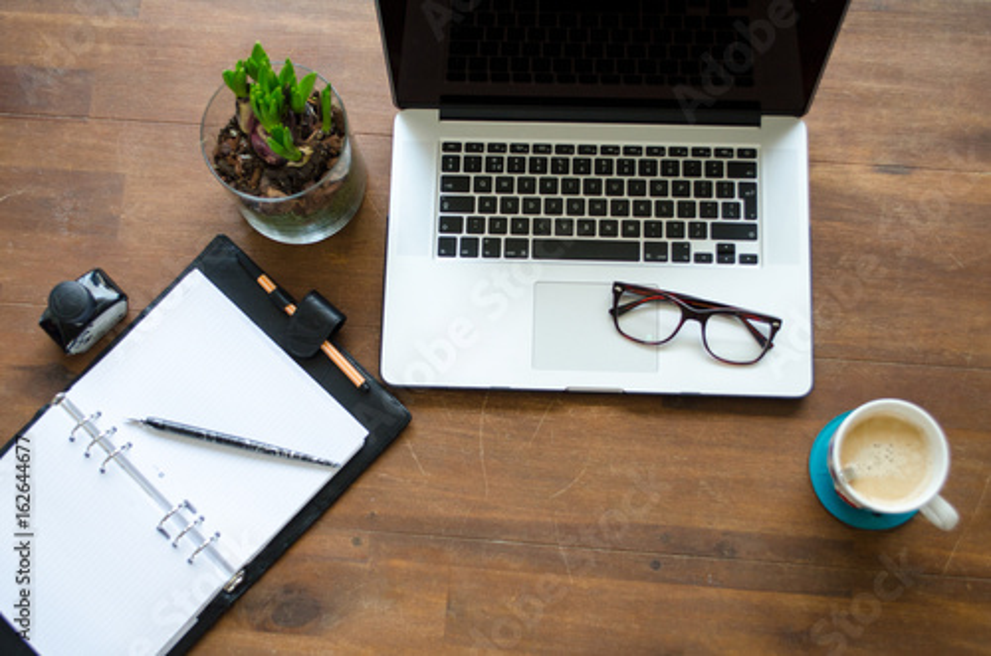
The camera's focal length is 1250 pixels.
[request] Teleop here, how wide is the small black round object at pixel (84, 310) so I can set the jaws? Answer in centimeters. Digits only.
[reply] 5.5
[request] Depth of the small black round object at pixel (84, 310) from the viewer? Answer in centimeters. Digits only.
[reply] 103.3
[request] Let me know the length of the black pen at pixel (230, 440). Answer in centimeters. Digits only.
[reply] 17.9
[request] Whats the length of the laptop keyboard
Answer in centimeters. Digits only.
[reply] 26.9
